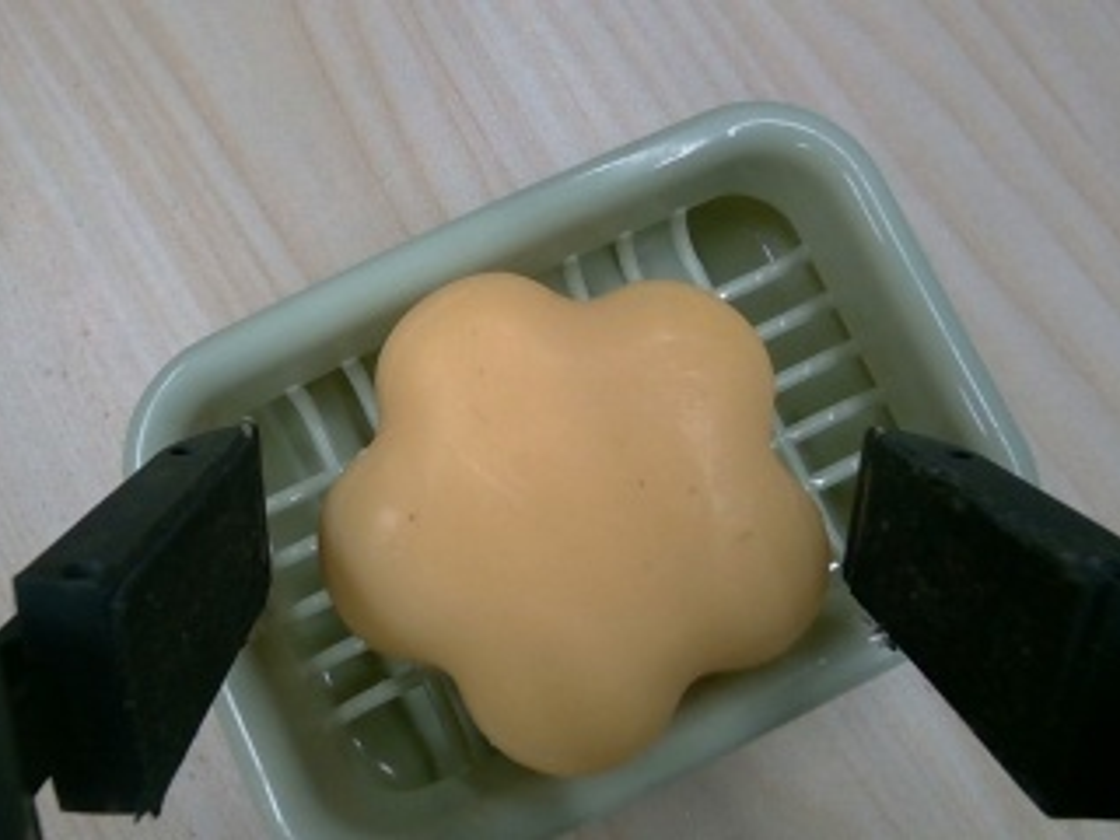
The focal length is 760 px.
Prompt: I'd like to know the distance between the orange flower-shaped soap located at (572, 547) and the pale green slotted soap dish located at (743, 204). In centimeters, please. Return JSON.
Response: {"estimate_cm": 7.2}

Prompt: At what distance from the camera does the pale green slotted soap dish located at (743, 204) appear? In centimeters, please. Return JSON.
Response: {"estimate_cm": 12.6}

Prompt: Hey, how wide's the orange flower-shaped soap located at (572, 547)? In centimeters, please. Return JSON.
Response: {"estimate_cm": 5.8}

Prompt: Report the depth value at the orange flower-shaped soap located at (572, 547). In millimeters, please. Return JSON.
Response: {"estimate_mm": 86}

